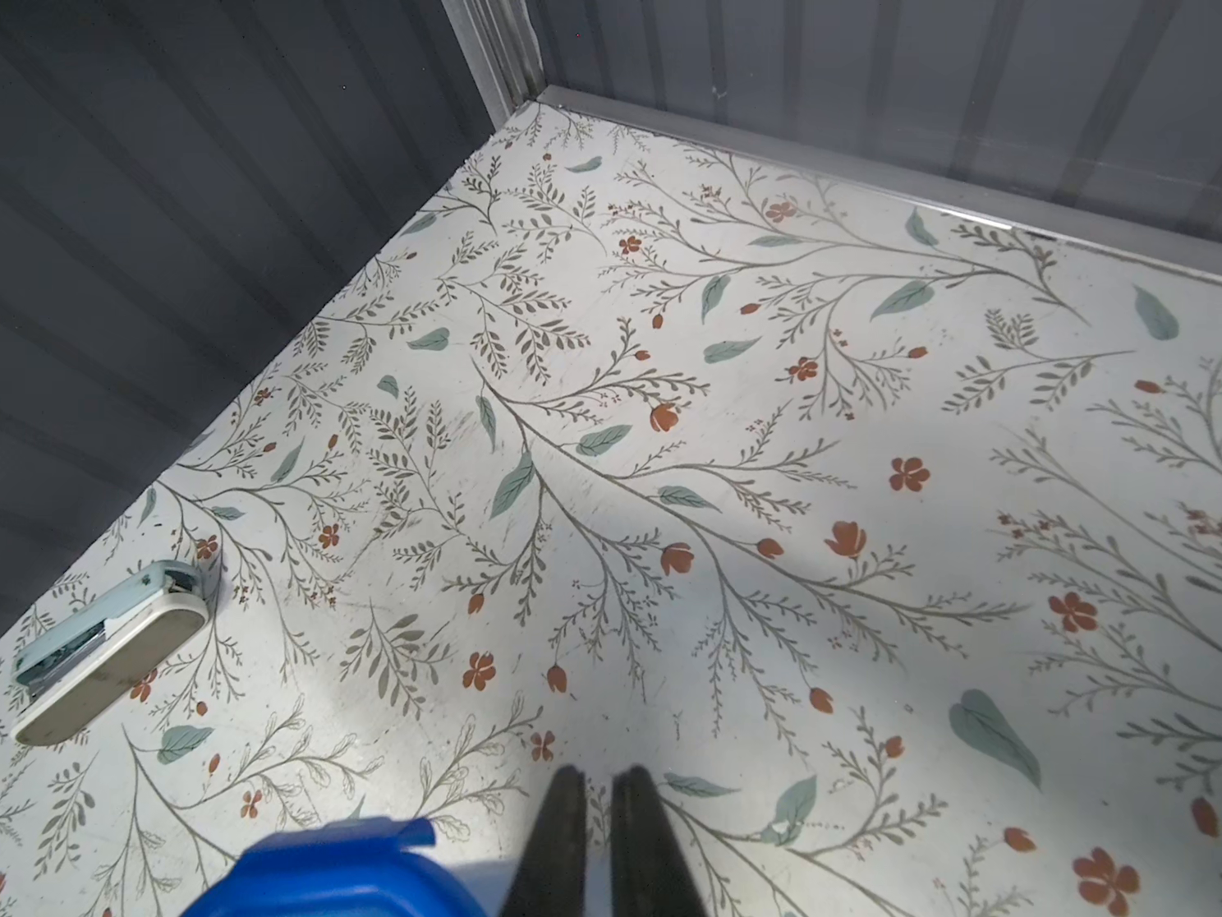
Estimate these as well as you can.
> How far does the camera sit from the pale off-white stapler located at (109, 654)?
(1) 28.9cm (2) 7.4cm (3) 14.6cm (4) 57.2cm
1
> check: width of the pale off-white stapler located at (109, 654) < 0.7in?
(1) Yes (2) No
2
